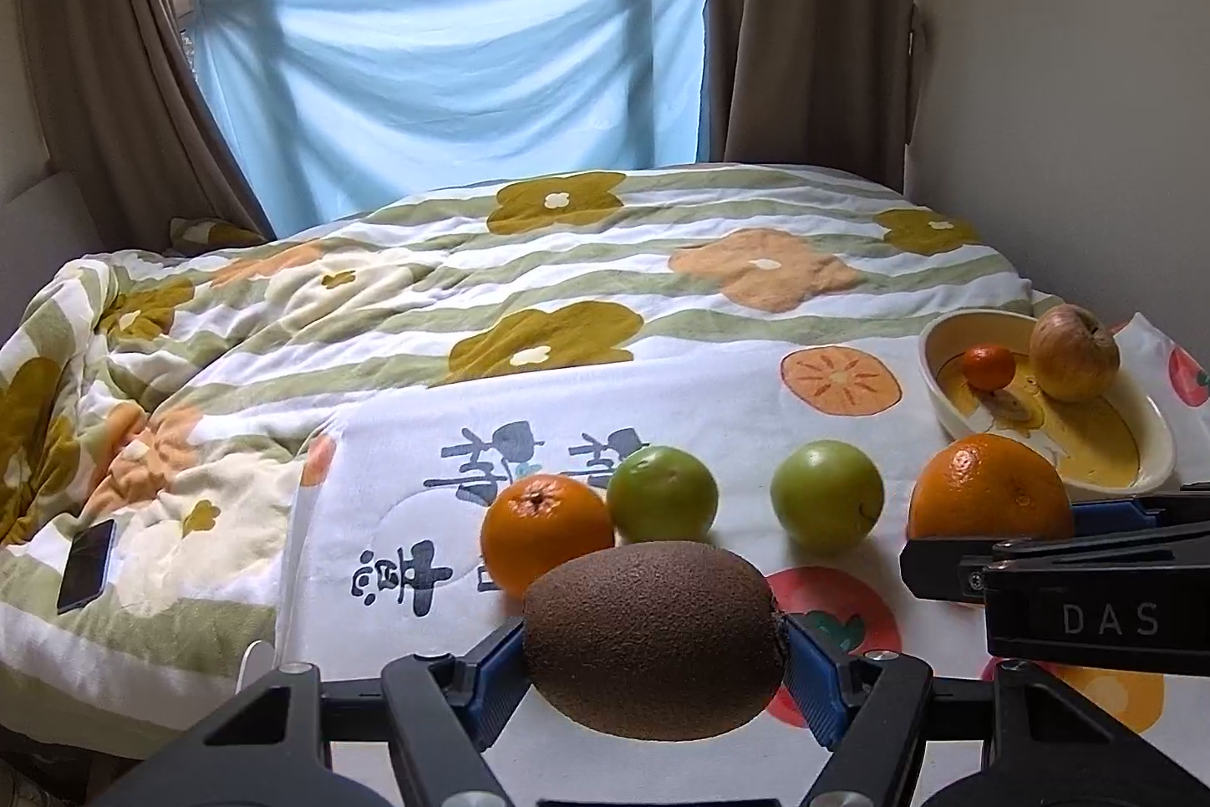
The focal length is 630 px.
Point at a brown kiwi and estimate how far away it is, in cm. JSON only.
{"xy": [657, 641], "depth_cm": 12.3}
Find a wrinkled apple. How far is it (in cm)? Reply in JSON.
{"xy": [1075, 354], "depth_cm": 33.9}
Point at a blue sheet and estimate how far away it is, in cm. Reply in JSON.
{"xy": [359, 94], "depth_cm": 117.3}
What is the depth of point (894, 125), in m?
1.29
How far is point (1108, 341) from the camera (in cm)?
34.2
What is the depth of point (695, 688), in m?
0.12
